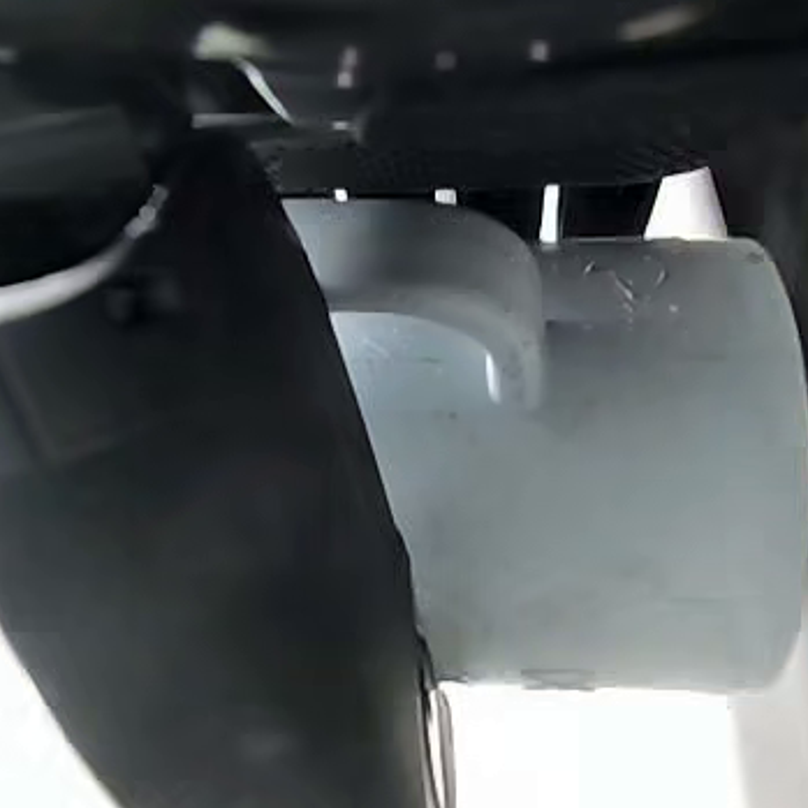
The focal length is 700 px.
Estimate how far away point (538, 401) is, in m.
0.10
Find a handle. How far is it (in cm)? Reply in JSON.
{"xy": [443, 288], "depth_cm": 8.7}
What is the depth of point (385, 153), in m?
0.07
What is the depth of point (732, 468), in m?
0.10
